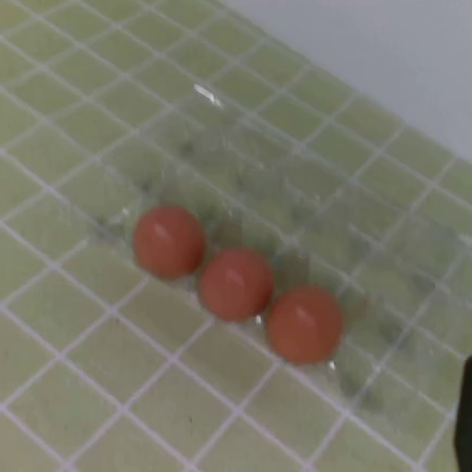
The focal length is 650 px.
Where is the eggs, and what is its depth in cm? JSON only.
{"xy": [235, 282], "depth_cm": 36.0}
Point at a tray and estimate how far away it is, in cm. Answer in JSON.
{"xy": [338, 202], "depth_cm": 47.6}
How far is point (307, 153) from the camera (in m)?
0.500
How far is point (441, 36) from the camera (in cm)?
47.9
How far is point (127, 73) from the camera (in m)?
0.516
